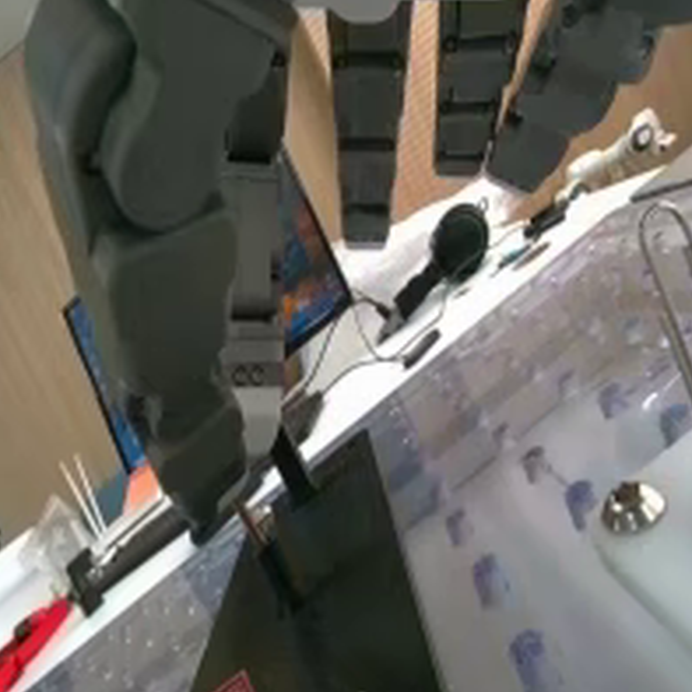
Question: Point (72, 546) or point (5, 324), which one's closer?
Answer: point (72, 546)

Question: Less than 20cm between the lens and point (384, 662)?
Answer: Yes

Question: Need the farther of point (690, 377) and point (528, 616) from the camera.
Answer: point (528, 616)

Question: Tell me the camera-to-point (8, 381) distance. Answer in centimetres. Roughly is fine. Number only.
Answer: 261

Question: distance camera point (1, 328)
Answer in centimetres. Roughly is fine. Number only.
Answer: 262

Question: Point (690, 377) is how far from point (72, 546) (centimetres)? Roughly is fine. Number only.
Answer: 116

